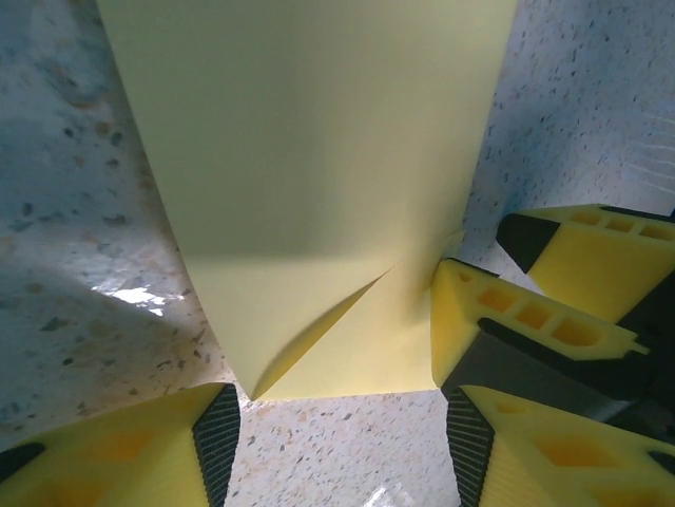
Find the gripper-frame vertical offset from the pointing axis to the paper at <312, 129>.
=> 2.2 inches up
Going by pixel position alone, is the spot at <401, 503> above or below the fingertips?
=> Below
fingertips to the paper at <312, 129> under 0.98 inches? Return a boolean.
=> False
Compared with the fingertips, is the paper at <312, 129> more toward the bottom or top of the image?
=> Top
